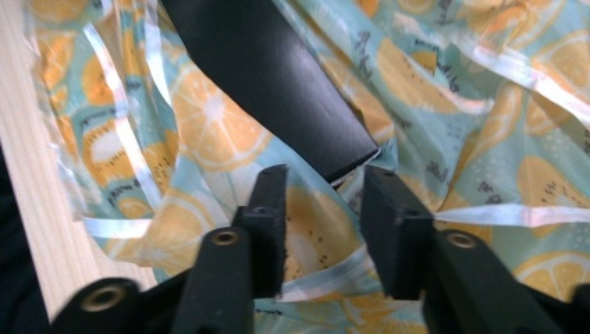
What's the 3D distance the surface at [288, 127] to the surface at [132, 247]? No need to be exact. Around 11 cm.
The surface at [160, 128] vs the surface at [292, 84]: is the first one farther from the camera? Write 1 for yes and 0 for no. 1
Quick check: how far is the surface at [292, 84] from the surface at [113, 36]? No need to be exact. Around 14 cm.
